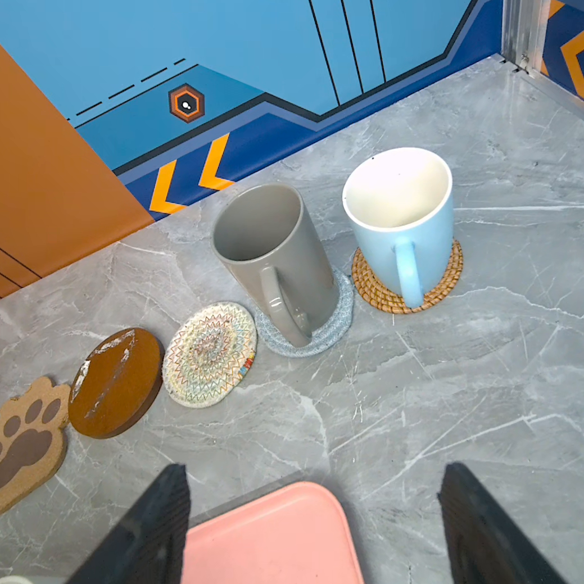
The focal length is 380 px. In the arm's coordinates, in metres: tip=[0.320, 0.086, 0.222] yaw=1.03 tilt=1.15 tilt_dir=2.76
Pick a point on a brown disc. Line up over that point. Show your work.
Brown disc: at (117, 379)
Spot straight below the gripper: (419, 540)
Offset right in the image ≈ -0.287 m
Offset up in the image ≈ 0.139 m
Image right, in the arm's axes = (cos(yaw), sin(yaw)) = (cos(1.03), sin(1.03)) = (0.515, 0.857)
Image up, in the arm's axes = (-sin(yaw), cos(yaw)) = (-0.857, 0.515)
Move = offset right · image right + offset up · image up = -0.287 · (0.515, 0.857) + 0.139 · (-0.857, 0.515) = (-0.267, -0.174) m
Goal = tip + move = (0.320, 0.086) + (-0.267, -0.174) = (0.053, -0.088) m
Distance to move = √((-0.267)² + (-0.174)²) = 0.319 m
Already lined up (within 0.02 m)? 0.319 ≥ 0.02, so no
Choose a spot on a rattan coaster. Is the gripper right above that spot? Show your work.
Rattan coaster: at (211, 348)
Spot straight below the gripper: (419, 540)
Offset right in the image ≈ -0.184 m
Offset up in the image ≈ 0.158 m
Image right, in the arm's axes = (cos(yaw), sin(yaw)) = (cos(1.03), sin(1.03)) = (0.515, 0.857)
Image up, in the arm's axes = (-sin(yaw), cos(yaw)) = (-0.857, 0.515)
Move = offset right · image right + offset up · image up = -0.184 · (0.515, 0.857) + 0.158 · (-0.857, 0.515) = (-0.230, -0.076) m
Goal = tip + move = (0.320, 0.086) + (-0.230, -0.076) = (0.090, 0.010) m
Distance to move = √((-0.230)² + (-0.076)²) = 0.242 m
Lined up (within 0.02 m)? 0.242 ≥ 0.02, so no
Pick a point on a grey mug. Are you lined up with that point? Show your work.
Grey mug: at (290, 257)
Spot straight below the gripper: (419, 540)
Offset right in the image ≈ -0.058 m
Offset up in the image ≈ 0.164 m
Image right, in the arm's axes = (cos(yaw), sin(yaw)) = (cos(1.03), sin(1.03)) = (0.515, 0.857)
Image up, in the arm's axes = (-sin(yaw), cos(yaw)) = (-0.857, 0.515)
Move = offset right · image right + offset up · image up = -0.058 · (0.515, 0.857) + 0.164 · (-0.857, 0.515) = (-0.170, 0.035) m
Goal = tip + move = (0.320, 0.086) + (-0.170, 0.035) = (0.150, 0.121) m
Distance to move = √((-0.170)² + 0.035²) = 0.174 m
Lined up (within 0.02 m)? 0.174 ≥ 0.02, so no
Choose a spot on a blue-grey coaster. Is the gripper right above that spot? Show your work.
Blue-grey coaster: at (327, 334)
Spot straight below the gripper: (419, 540)
Offset right in the image ≈ -0.059 m
Offset up in the image ≈ 0.152 m
Image right, in the arm's axes = (cos(yaw), sin(yaw)) = (cos(1.03), sin(1.03)) = (0.515, 0.857)
Image up, in the arm's axes = (-sin(yaw), cos(yaw)) = (-0.857, 0.515)
Move = offset right · image right + offset up · image up = -0.059 · (0.515, 0.857) + 0.152 · (-0.857, 0.515) = (-0.161, 0.028) m
Goal = tip + move = (0.320, 0.086) + (-0.161, 0.028) = (0.159, 0.114) m
Distance to move = √((-0.161)² + 0.028²) = 0.163 m
Lined up (within 0.02 m)? 0.163 ≥ 0.02, so no
